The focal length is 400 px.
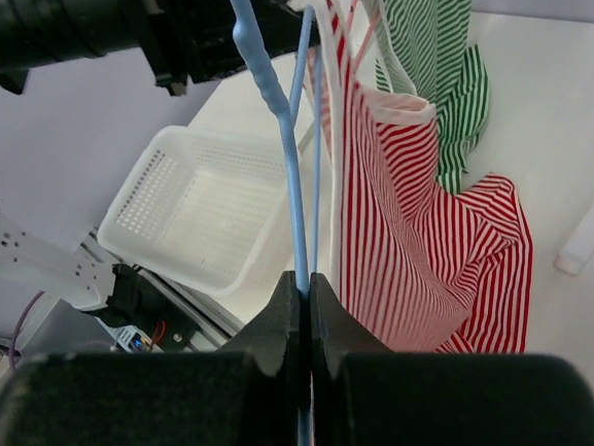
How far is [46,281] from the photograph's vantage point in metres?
0.525

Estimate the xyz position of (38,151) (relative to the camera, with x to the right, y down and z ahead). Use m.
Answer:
(-0.488, -0.134, 0.772)

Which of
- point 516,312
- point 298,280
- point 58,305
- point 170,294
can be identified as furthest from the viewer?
point 58,305

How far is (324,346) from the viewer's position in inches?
3.08

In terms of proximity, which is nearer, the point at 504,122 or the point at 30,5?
the point at 30,5

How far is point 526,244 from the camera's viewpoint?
1.710 ft

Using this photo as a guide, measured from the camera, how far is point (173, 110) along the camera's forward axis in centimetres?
94.7

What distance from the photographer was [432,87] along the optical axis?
1.828ft

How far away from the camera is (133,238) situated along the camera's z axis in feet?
2.548

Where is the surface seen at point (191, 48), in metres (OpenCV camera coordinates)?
(-0.059, -0.098, 0.229)

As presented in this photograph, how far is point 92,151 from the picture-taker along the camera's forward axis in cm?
84.5

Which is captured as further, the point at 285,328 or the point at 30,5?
the point at 30,5

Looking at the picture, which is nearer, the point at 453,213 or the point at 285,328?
the point at 285,328

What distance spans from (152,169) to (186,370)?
814 millimetres

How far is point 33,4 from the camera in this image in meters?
0.211

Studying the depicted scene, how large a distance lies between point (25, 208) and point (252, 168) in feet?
1.497

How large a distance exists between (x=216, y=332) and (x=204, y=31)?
0.530m

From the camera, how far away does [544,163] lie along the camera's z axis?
0.559 m

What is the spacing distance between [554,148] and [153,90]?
77.9 cm

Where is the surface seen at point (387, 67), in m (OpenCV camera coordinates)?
(0.092, -0.159, 0.408)

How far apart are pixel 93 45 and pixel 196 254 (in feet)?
1.832

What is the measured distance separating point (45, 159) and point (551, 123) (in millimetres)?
885

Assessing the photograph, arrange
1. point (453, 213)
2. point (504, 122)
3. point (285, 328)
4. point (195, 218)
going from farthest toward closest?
point (195, 218), point (504, 122), point (453, 213), point (285, 328)
